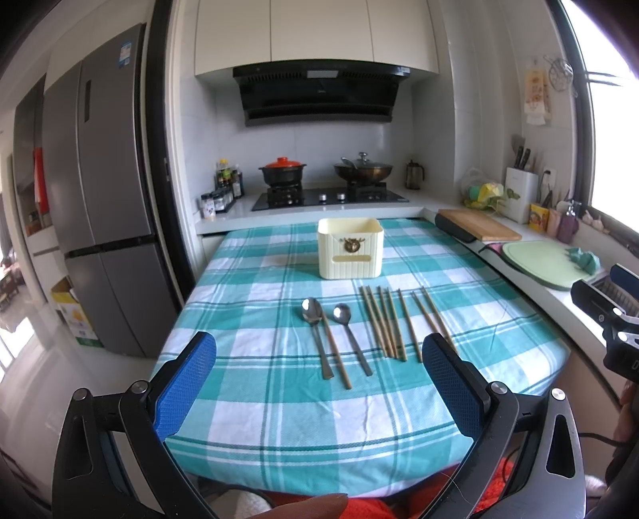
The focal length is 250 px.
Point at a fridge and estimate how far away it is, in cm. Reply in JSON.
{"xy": [112, 190], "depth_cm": 79.6}
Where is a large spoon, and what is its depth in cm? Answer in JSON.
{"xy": [311, 309], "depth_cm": 50.5}
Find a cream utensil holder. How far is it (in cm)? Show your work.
Location: (349, 244)
Edges: (318, 249), (382, 248)
Size in pixels = √((382 − 318)² + (249 − 248)²) = 64 px
Physical size ≈ 16.0 cm
Distance from the camera = focal length × physical size ÷ size in pixels = 250 × 16.0 ÷ 64 = 62.5 cm
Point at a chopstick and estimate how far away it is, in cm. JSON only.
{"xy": [371, 314], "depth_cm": 50.1}
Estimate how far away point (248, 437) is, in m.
0.267
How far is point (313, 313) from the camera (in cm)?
49.8
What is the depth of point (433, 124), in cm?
114.8
